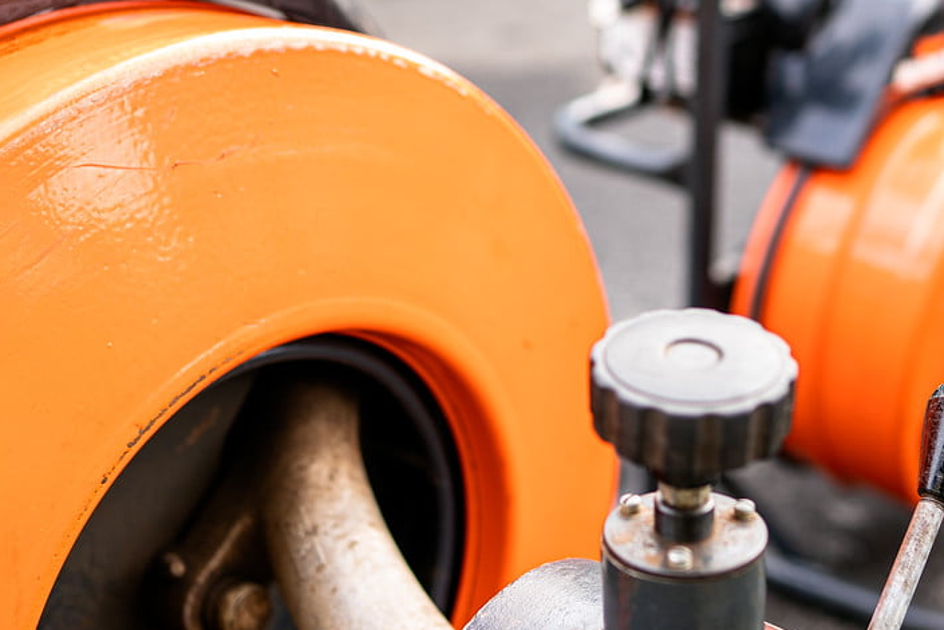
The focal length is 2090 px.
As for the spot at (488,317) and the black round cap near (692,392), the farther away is the spot at (488,317).
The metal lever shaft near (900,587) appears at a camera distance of eight hundred twelve millimetres.
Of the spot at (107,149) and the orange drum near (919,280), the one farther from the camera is the orange drum near (919,280).
